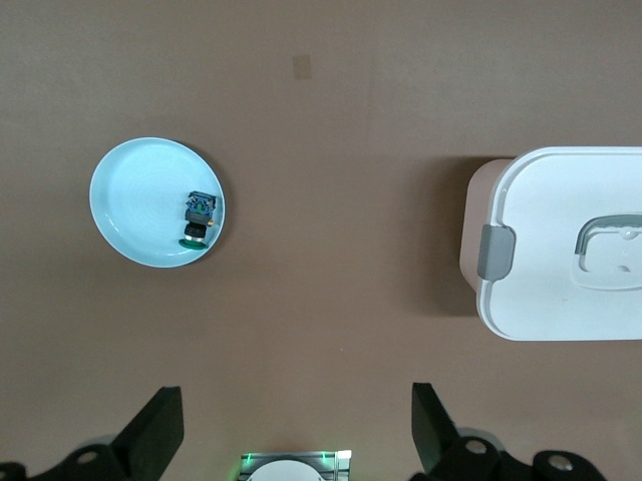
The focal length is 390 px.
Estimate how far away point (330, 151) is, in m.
0.548
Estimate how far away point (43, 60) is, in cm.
49.3
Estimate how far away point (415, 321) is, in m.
0.635
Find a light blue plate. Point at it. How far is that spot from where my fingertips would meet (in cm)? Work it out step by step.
Where the fingertips would meet: at (299, 391), depth ~ 16.4 cm
Light blue plate: at (143, 180), depth ~ 54.4 cm
Forward = object depth - fingertip depth = 54.4 - 16.4 = 38.0 cm
Right of the fingertips ~ -24.3 cm
Down from the fingertips ~ -15.2 cm
Straight-line distance = sqrt(forward**2 + right**2 + down**2) = sqrt(38.0**2 + (-24.3)**2 + (-15.2)**2) = 47.6 cm
